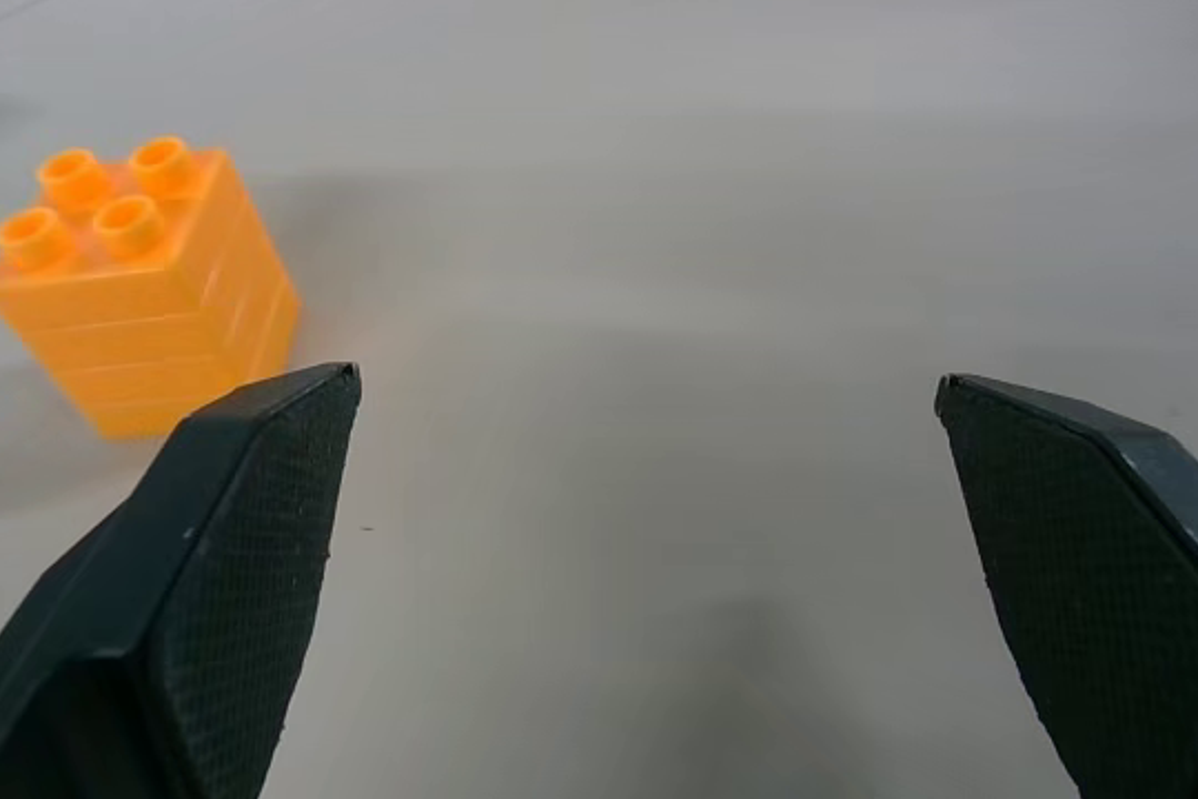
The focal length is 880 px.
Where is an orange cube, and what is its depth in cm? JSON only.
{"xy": [143, 285], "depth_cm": 13.4}
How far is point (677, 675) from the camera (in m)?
0.107
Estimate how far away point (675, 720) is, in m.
0.104
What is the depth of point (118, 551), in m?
0.061
